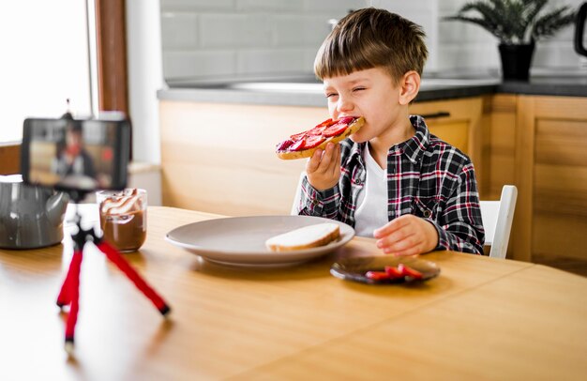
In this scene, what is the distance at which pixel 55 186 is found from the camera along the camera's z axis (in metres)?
0.96

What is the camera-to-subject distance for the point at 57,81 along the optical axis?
2814 mm

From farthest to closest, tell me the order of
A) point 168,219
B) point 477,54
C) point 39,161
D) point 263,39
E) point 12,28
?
point 477,54 > point 263,39 > point 12,28 > point 168,219 > point 39,161

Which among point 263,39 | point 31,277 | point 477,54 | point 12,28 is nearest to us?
point 31,277

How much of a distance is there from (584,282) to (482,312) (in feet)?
0.69

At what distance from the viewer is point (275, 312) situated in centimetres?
104

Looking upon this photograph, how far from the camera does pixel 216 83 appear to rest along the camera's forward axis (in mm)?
3035

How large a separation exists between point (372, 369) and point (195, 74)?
89.9 inches

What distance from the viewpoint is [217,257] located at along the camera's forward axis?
4.07 feet

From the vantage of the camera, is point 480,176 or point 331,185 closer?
point 331,185

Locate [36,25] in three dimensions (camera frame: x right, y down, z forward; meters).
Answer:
(-0.83, -0.53, 2.74)

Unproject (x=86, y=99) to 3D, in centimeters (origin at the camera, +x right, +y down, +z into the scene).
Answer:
(-70, -31, 290)

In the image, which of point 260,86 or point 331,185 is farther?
point 260,86

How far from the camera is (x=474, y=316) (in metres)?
1.02

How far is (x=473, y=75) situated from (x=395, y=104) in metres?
1.96

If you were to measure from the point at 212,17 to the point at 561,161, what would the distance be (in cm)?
130

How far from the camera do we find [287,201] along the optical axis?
2.64m

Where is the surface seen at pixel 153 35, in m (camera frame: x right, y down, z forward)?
(-0.48, -0.53, 2.90)

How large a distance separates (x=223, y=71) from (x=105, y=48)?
0.43 m

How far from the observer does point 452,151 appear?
1.69 meters

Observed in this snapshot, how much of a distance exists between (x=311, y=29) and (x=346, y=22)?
1.68 meters

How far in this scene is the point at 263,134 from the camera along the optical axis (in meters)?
2.67

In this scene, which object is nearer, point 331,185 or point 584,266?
point 331,185
